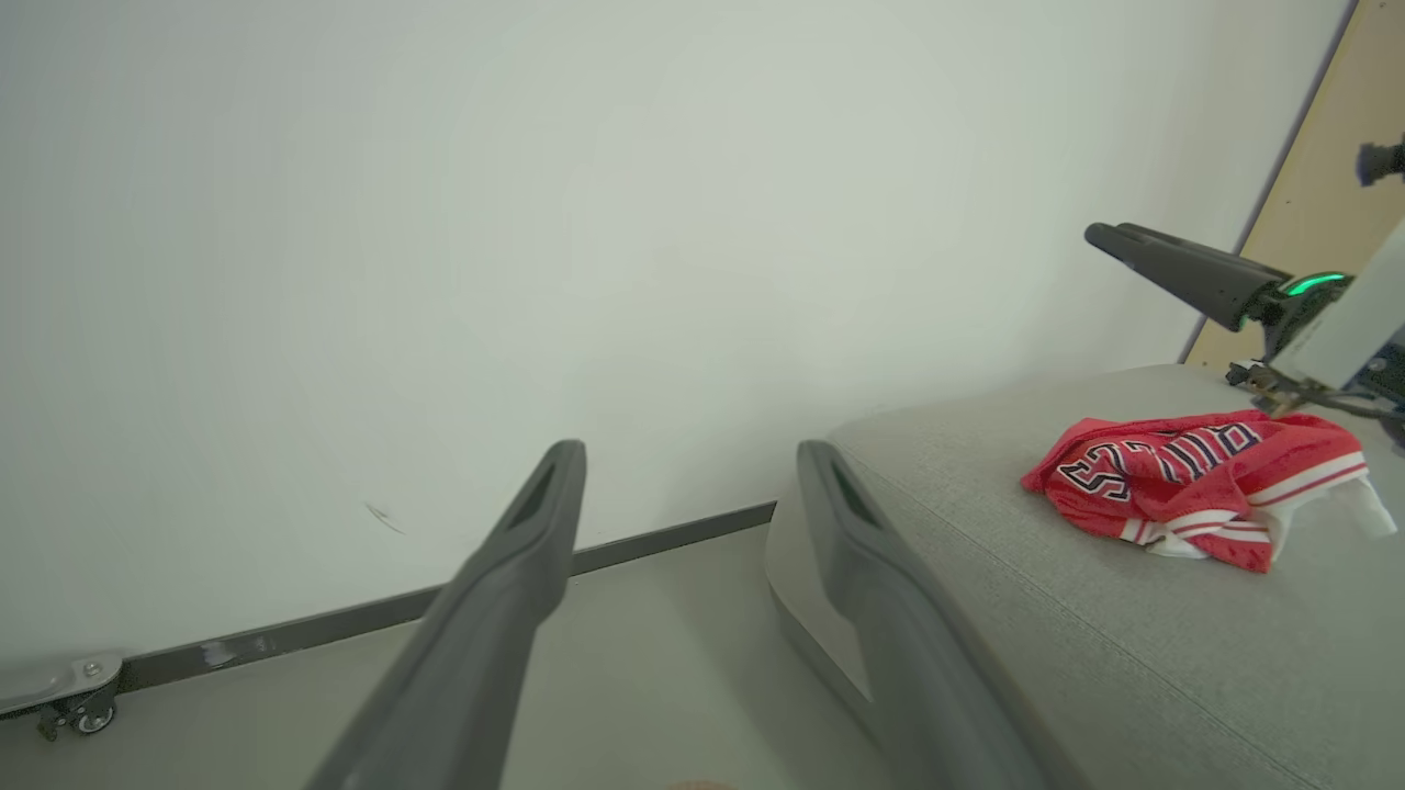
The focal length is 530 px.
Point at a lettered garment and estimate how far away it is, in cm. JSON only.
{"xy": [1186, 477], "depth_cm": 39.9}
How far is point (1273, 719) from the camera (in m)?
0.327
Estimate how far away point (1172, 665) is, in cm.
36.4
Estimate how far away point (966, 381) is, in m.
1.118
